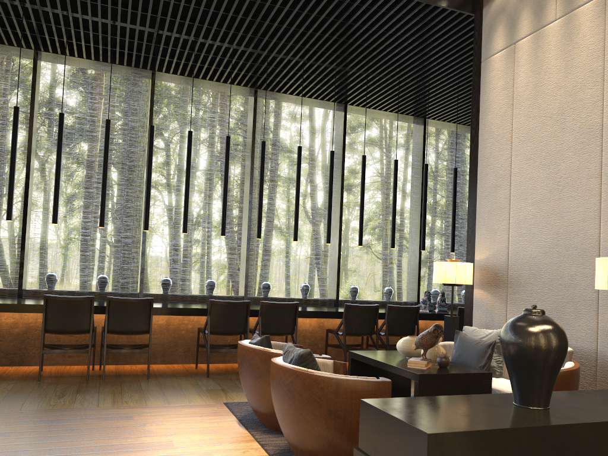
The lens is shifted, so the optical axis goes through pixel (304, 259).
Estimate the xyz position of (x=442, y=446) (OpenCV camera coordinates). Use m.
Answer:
(0.53, 0.72, 2.03)

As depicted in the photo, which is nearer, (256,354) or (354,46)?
(256,354)

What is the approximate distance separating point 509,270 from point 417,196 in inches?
171

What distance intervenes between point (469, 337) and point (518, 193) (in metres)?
1.40

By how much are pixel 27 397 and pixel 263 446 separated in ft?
7.47

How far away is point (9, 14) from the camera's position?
6146mm

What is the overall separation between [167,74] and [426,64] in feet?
11.8

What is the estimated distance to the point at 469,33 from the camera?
591 centimetres

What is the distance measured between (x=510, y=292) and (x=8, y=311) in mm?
4963

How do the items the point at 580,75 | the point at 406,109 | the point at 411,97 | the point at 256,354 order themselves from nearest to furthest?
the point at 256,354 → the point at 580,75 → the point at 411,97 → the point at 406,109

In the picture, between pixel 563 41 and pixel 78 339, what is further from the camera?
pixel 78 339

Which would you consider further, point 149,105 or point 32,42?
point 149,105

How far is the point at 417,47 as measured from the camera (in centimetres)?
636

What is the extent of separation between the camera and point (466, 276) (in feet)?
16.4

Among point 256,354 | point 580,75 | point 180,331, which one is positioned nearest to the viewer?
point 256,354

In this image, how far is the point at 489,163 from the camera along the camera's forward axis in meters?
5.16

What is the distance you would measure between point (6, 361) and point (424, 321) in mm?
5268

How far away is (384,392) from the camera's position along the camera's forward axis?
290cm

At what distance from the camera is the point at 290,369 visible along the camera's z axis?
2907mm

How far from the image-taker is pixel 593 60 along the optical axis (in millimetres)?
4096

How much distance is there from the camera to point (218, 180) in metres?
20.9

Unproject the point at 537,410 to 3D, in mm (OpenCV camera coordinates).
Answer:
(1096, 712, 2473)

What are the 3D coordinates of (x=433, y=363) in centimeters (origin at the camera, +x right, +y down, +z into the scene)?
(92, 74, 372)
